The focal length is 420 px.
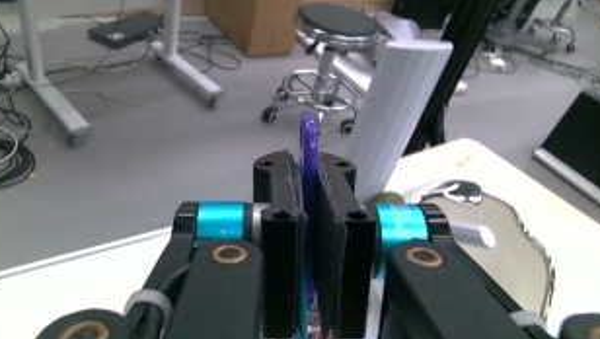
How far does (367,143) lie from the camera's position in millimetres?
152

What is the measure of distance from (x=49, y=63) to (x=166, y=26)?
52.5 cm

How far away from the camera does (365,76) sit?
2194 mm

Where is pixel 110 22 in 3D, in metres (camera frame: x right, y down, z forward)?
(-0.968, -0.751, 2.068)

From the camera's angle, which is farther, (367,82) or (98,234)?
(367,82)

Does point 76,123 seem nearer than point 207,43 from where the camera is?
Yes

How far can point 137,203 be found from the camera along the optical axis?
4.123 ft

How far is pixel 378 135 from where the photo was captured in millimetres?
148

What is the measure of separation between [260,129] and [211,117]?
203mm

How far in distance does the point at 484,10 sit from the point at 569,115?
950 millimetres

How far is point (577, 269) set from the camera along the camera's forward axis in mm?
481

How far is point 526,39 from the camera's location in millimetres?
3294

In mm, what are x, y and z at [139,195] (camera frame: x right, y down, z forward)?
(-503, 82, 1282)

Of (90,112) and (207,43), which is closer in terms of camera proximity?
(90,112)

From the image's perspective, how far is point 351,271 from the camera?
80 millimetres

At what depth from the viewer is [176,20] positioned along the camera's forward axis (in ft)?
5.87

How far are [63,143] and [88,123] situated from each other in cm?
11.4

